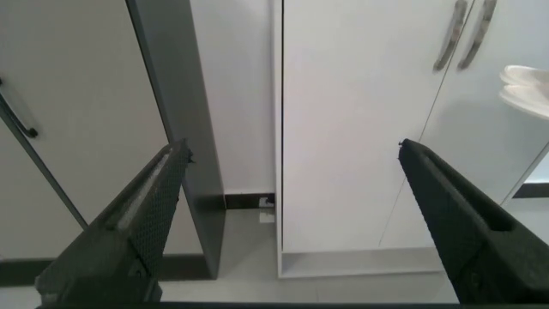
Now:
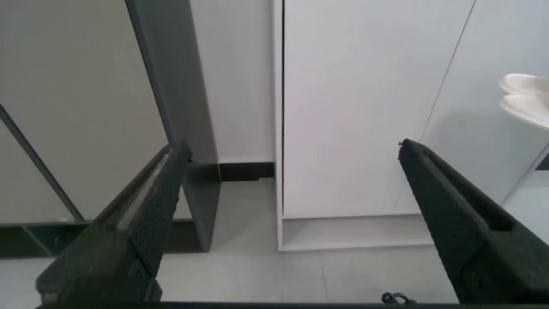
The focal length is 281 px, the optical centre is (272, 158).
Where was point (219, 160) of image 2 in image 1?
[224, 191]
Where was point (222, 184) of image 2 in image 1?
[227, 211]
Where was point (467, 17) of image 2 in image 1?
[434, 110]
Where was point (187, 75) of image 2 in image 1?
[199, 132]
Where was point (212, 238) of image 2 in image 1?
[219, 266]
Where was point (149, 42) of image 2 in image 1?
[172, 125]
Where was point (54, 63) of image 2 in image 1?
[94, 141]
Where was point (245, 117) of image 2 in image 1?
[249, 155]
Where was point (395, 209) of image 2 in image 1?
[381, 246]
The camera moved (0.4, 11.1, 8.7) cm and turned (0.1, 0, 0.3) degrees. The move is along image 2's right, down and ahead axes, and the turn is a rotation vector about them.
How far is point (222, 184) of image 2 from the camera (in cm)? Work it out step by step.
Same point in image 1: (227, 211)
Lens distortion: small
Corrected for the turn = (227, 211) rotated by (-0.1, 0, -0.3) degrees = (227, 212)
Disparity in y = 212 - 184 = 28 px
Pixels from centre = 212 - 158 = 54 px
Depth = (focal length × move down - pixels from centre × move ahead) / disparity = (281 × 11.1 - 54 × 8.7) / 28 = (3119.1 - 469.8) / 28 = 2649.3 / 28 = 94.6 cm
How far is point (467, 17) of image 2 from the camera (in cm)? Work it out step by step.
Same point in image 1: (434, 110)
Lens distortion: small
Corrected for the turn = (434, 110) rotated by (-0.1, 0, -0.3) degrees = (434, 110)
Disparity in y = 110 - 17 = 93 px
Pixels from centre = 110 - 158 = -48 px
Depth = (focal length × move down - pixels from centre × move ahead) / disparity = (281 × 11.1 - (-48) × 8.7) / 93 = (3119.1 - (-417.6)) / 93 = 3536.7 / 93 = 38.0 cm
